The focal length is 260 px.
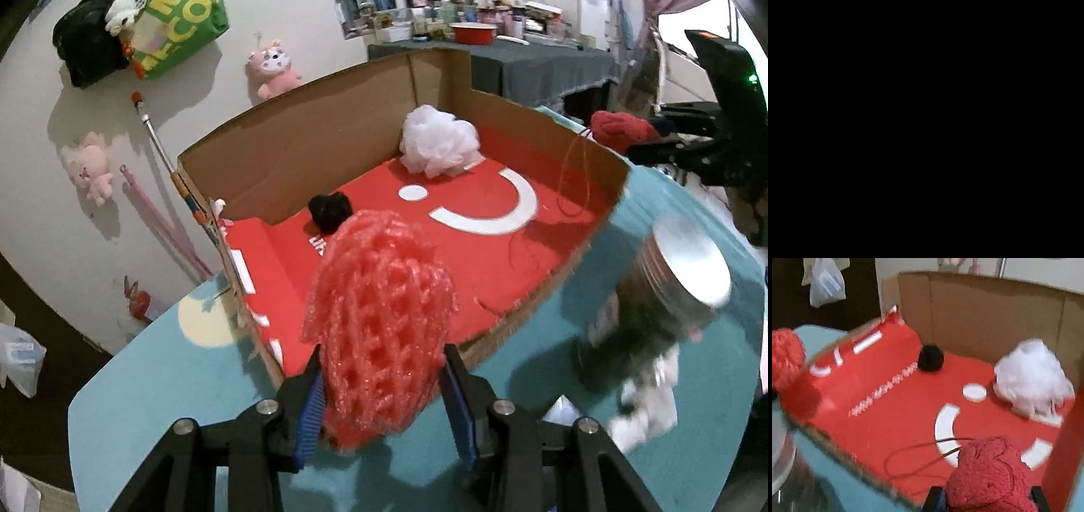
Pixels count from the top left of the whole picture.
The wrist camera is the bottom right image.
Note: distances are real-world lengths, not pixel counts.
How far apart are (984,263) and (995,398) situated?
1.073 m

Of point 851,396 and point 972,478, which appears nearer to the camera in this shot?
point 972,478

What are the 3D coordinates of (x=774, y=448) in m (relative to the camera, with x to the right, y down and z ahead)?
(-0.089, 0.031, 0.129)

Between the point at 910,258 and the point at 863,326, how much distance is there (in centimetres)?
123.1

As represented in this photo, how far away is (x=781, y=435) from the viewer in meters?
0.138

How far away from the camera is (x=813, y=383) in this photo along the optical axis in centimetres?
36.1

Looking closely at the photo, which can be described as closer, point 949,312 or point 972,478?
point 972,478

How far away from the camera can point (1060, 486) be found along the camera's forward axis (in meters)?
0.194

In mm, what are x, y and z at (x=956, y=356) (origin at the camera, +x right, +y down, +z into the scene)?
(44, -46, 431)

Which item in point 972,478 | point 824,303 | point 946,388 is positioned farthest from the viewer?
point 824,303

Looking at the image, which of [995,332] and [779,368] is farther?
[995,332]

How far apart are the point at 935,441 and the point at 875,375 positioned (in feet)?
0.552

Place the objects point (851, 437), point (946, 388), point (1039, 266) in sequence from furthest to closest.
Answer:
point (1039, 266) → point (946, 388) → point (851, 437)

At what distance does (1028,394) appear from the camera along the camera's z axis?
28.2 centimetres

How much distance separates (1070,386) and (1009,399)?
0.077 metres

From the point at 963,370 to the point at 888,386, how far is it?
0.368ft

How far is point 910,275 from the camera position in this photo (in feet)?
1.362

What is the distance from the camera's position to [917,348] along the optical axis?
46.6 centimetres

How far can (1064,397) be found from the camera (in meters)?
0.282

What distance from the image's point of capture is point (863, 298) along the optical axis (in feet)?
5.461

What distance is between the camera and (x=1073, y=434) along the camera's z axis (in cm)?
25.1

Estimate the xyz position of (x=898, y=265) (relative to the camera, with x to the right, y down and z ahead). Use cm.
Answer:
(-20.9, -74.4, 153.3)

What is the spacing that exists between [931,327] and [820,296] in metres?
1.109
